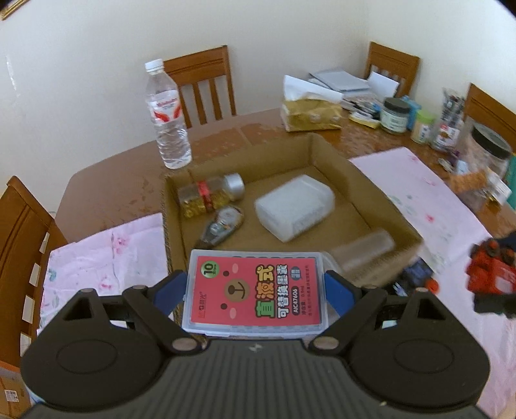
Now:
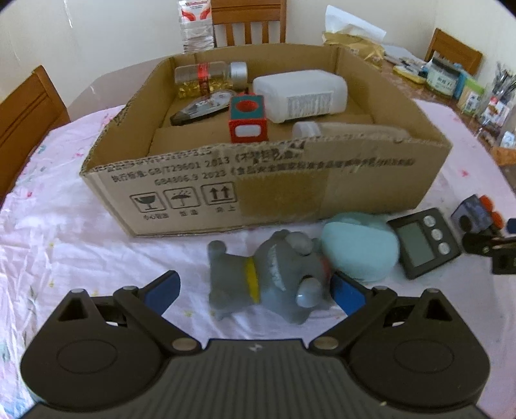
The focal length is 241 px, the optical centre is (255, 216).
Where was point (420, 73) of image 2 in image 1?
[373, 115]
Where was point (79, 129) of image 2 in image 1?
[90, 255]
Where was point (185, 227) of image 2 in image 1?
hidden
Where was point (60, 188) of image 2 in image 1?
hidden
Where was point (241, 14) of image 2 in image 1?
[189, 75]
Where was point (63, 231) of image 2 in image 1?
hidden
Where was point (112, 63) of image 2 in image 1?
[71, 145]
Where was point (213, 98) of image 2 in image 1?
[222, 219]
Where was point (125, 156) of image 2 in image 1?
hidden
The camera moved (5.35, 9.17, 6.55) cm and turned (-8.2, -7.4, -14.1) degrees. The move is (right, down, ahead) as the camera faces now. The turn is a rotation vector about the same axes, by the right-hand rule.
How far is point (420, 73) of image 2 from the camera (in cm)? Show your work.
In image 1: (373, 115)
Lens distortion: too large to triangulate
Depth by eye ≈ 39.1 cm
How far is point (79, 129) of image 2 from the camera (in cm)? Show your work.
In image 1: (90, 255)
Lens distortion: too large to triangulate
Depth by eye ≈ 29.6 cm
